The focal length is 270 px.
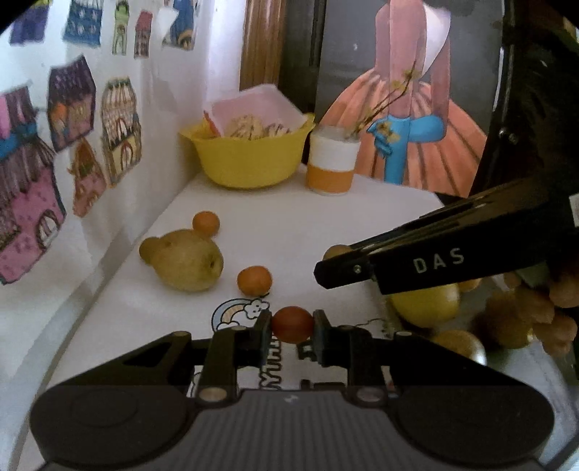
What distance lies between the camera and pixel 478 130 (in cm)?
66.2

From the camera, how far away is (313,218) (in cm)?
35.9

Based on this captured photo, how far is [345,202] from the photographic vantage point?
0.414m

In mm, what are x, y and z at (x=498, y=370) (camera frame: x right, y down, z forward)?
(184, 105, 167)

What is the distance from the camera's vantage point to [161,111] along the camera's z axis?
29.0 cm

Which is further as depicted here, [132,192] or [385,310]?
[132,192]

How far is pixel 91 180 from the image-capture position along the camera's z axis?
16.6cm

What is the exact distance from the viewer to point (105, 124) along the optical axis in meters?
0.172

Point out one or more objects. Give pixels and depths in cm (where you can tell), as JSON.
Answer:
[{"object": "reddish-orange fruit", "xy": [292, 324], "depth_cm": 13.6}, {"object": "printed mat", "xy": [239, 312], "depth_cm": 21.3}, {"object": "metal tray", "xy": [521, 366]}]

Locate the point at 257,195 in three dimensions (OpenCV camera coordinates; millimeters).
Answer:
(-53, -86, 404)

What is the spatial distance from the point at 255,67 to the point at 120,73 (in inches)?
12.76

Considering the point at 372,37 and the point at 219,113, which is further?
the point at 372,37

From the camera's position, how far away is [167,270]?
0.198m

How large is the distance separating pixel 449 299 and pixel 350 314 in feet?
0.283

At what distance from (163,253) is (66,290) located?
0.286 ft

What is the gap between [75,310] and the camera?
168 mm

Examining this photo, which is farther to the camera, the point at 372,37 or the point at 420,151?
the point at 420,151

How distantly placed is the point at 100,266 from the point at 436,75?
88.9cm
